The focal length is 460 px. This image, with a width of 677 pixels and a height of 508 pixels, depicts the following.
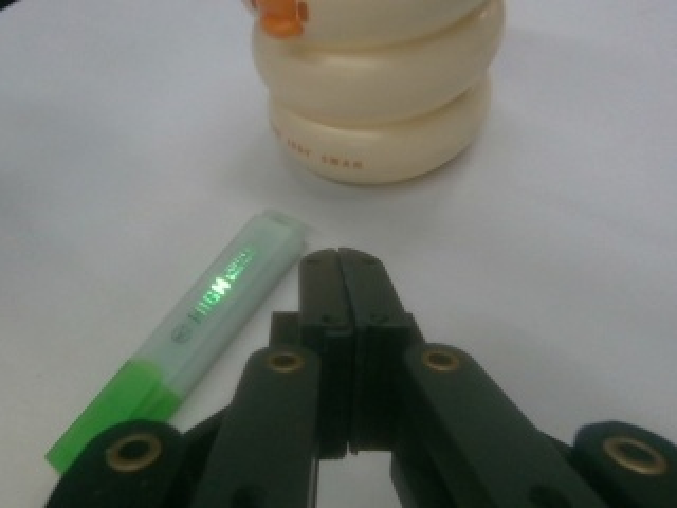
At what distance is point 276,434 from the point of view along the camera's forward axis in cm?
5.5

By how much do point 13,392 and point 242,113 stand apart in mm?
173

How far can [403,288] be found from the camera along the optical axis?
0.579 feet

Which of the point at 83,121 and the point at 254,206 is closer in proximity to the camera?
the point at 254,206

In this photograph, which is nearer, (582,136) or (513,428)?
(513,428)

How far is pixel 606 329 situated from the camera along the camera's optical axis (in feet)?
0.527

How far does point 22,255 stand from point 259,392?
0.200 m

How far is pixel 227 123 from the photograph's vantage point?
0.813 ft

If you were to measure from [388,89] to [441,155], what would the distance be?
4.4 centimetres

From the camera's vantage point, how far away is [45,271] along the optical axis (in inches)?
7.72

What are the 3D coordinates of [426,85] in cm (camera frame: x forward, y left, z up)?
(16.8, -3.1, 6.0)

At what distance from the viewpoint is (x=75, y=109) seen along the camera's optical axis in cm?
27.3

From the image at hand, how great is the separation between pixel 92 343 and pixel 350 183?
0.422 feet

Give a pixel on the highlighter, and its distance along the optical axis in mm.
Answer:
(187, 339), 154 mm

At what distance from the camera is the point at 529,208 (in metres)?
0.194

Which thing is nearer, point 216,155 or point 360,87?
point 360,87

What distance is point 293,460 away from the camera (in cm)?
5.1

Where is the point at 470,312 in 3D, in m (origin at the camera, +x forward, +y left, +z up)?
(0.168, -0.046, -0.021)
